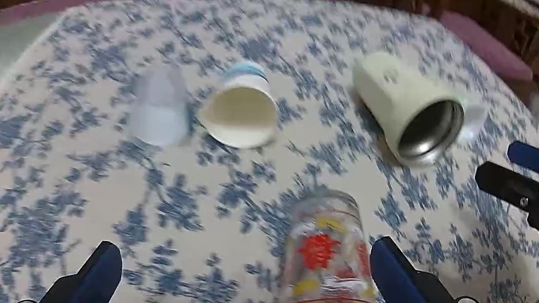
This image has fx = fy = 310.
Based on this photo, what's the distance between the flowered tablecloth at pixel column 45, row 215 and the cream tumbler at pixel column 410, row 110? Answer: ~14.0 inches
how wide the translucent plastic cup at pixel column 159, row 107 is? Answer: ~2.2 inches
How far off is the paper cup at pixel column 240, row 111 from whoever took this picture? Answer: ~11.7 inches
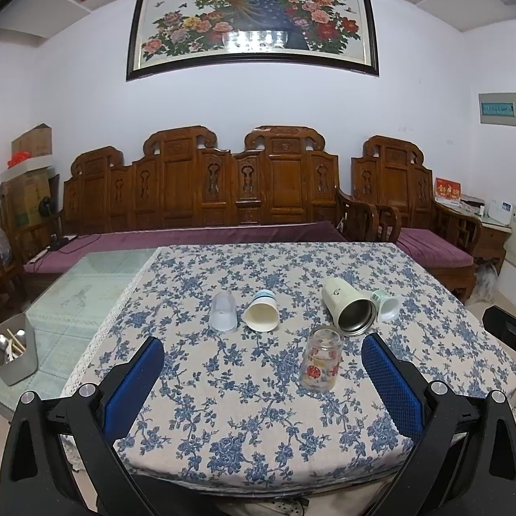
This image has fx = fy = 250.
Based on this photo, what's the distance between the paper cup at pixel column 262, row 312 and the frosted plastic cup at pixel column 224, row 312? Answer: ~3.1 inches
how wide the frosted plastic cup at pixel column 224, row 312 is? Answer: ~2.2 inches
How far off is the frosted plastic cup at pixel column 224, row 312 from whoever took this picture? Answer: ~19.2 inches
